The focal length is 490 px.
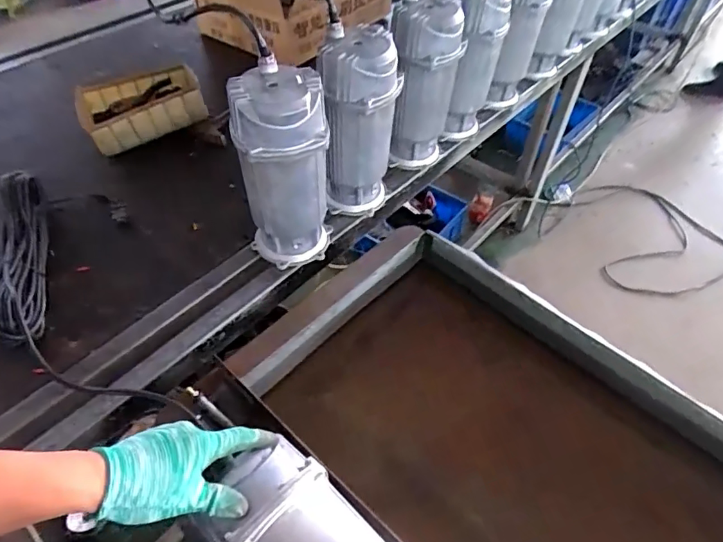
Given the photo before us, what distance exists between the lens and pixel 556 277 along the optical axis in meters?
1.820

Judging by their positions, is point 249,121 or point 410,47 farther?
point 410,47

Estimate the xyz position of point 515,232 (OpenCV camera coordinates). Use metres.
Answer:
(0.647, -0.160, 2.062)

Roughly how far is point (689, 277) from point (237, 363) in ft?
6.180

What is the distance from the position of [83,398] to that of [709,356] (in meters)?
1.860

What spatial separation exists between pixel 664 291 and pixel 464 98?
1.336m

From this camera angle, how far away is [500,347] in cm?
86.3

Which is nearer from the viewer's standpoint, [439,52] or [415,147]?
[439,52]

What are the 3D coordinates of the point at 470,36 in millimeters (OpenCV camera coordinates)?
(195, -418, 878)

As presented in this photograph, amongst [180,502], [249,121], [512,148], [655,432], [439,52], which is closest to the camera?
[180,502]

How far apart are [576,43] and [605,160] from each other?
123.0 cm

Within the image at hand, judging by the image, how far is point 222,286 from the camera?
0.805m

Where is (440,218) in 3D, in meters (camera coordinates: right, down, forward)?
(0.320, -0.212, 1.990)

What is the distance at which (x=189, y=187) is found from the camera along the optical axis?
103.1cm

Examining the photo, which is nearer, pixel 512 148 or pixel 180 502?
pixel 180 502

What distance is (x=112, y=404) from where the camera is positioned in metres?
0.657

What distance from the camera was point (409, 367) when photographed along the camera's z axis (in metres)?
0.889

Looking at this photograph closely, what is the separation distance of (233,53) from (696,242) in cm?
195.2

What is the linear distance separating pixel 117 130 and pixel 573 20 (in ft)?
3.561

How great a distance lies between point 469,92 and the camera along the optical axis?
3.206 feet

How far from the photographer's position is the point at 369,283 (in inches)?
33.19

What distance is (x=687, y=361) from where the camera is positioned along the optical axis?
164.3cm

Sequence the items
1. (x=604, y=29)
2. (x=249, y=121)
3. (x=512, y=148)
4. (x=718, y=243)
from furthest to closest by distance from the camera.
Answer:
(x=512, y=148) → (x=718, y=243) → (x=604, y=29) → (x=249, y=121)
